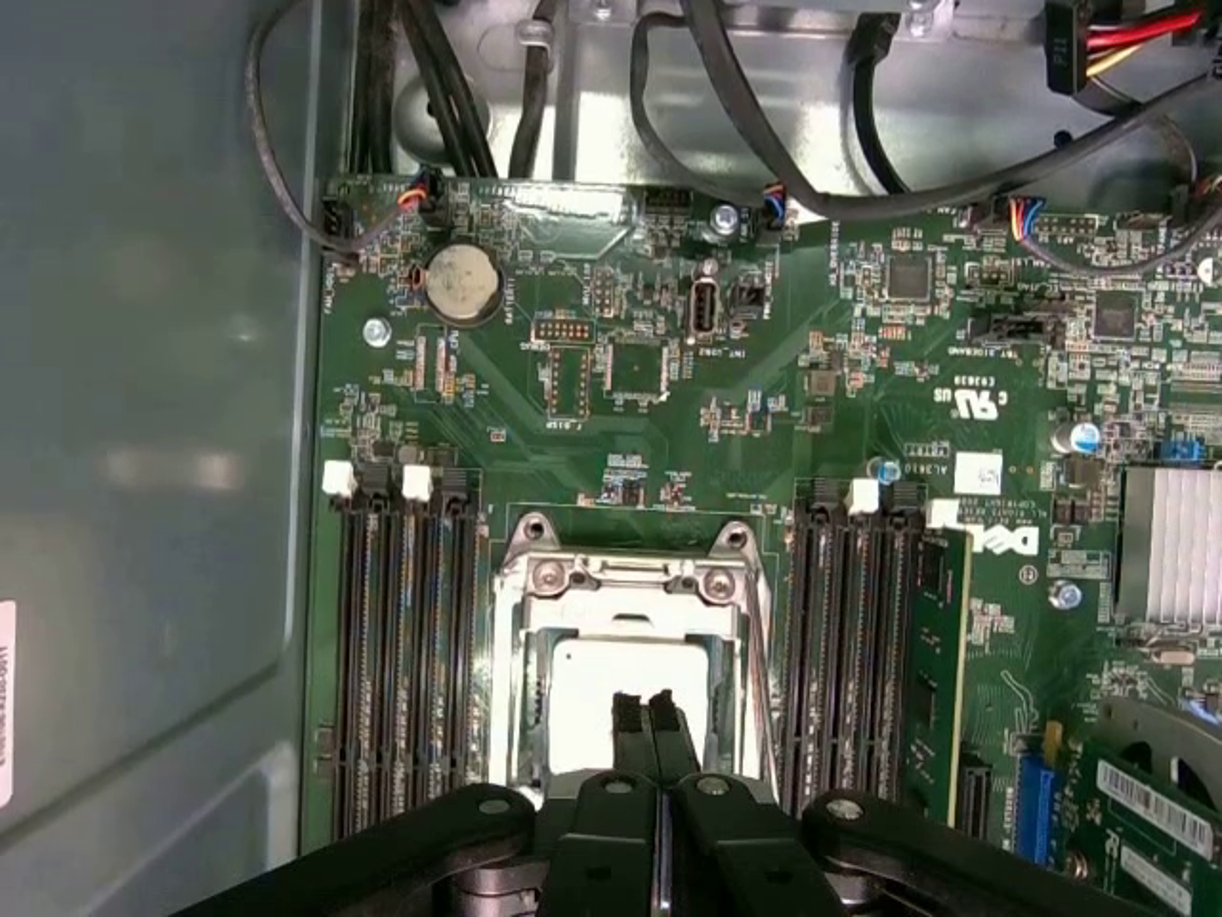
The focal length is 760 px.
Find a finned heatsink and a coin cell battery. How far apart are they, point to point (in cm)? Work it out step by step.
Finned heatsink: pixel (1169, 545), depth ~ 20.3 cm
Coin cell battery: pixel (461, 283), depth ~ 20.5 cm
Difference in the image plane ~ 20.5 cm
Depth difference = 20.5 - 20.3 = 0.2 cm
Straight-line distance = sqrt(difference in the image plane**2 + depth difference**2) = sqrt(20.5**2 + 0.2**2) = 20.5 cm
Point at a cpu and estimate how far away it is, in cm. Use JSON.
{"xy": [592, 692], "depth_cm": 20.5}
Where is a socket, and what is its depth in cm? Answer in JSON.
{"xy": [631, 575], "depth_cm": 20.8}
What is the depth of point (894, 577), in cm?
20.9
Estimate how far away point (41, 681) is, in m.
0.116
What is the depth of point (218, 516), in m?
0.168
